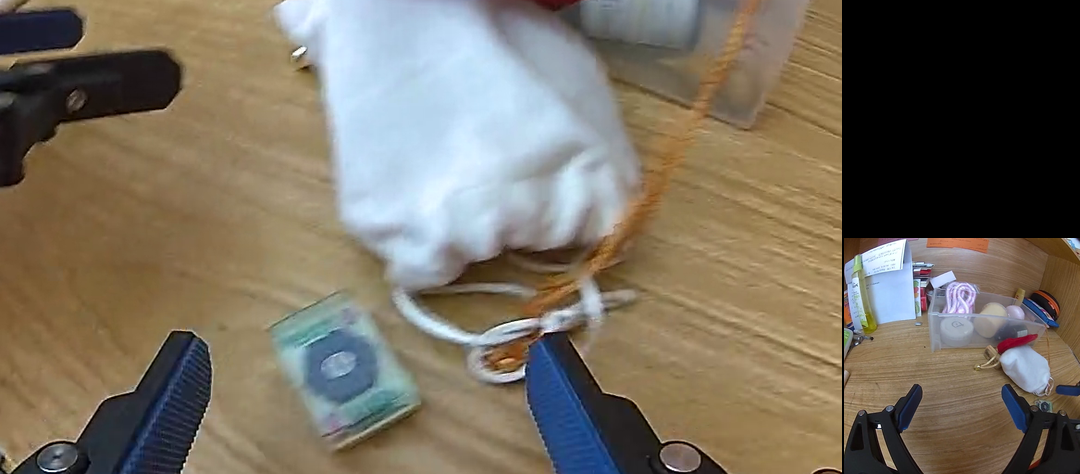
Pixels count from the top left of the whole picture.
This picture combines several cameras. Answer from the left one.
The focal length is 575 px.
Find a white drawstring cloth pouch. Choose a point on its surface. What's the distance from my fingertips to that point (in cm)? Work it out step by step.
Where the fingertips would meet: at (369, 358), depth ≈ 12.9 cm
White drawstring cloth pouch: at (467, 131), depth ≈ 14.0 cm
Ahead = object depth − fingertip depth = 14.0 − 12.9 = 1.1 cm
Right of the fingertips ≈ 2.4 cm
Down from the fingertips ≈ -5.4 cm
Straight-line distance = √(ahead² + right² + down²) = √(1.1² + 2.4² + (-5.4)²) = 6.0 cm
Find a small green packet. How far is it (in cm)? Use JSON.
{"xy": [344, 370], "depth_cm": 13.5}
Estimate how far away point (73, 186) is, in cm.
20.7
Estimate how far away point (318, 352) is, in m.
0.14
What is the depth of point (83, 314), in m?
0.17
